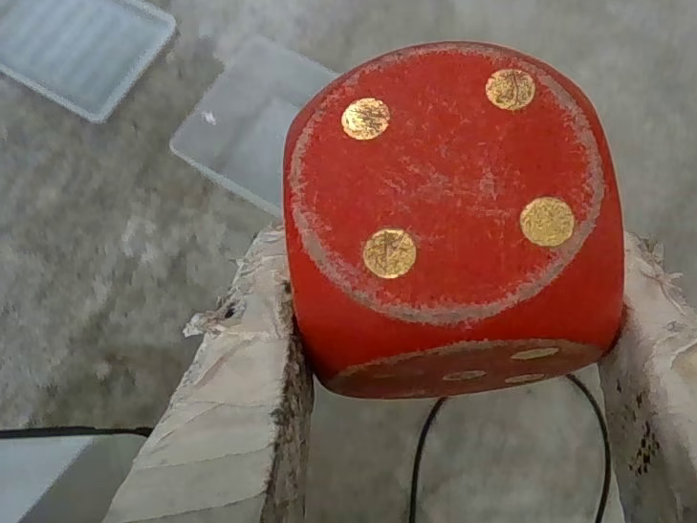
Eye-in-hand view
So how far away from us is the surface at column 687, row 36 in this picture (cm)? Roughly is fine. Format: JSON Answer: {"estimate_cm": 74}
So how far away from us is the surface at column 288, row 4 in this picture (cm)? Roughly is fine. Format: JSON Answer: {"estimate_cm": 85}
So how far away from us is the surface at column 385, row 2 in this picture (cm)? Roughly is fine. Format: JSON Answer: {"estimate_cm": 83}
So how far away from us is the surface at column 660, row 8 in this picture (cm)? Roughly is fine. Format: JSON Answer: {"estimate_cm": 75}
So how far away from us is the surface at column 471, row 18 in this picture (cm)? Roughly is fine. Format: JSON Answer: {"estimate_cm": 79}
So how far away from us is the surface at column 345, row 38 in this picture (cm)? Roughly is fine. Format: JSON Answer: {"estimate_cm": 82}
